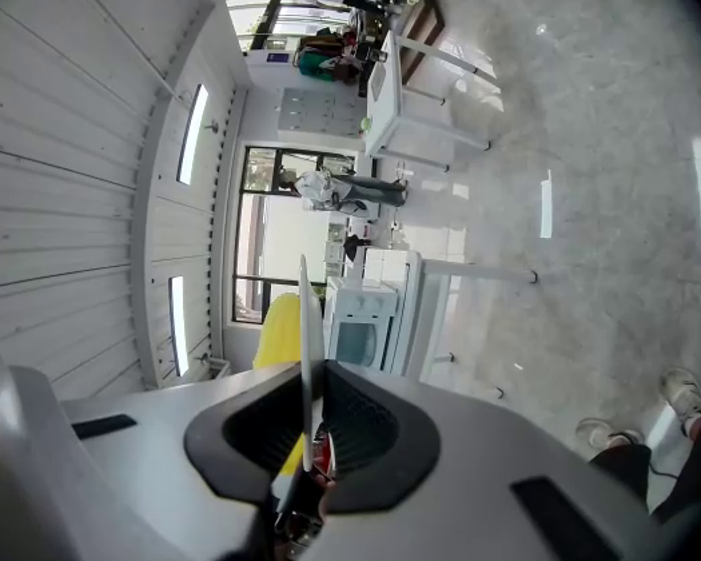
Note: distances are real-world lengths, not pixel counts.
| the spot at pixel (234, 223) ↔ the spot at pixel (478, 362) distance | 4.0 m |
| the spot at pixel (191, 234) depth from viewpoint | 2.4 m |
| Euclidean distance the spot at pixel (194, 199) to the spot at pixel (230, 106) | 2.2 m |
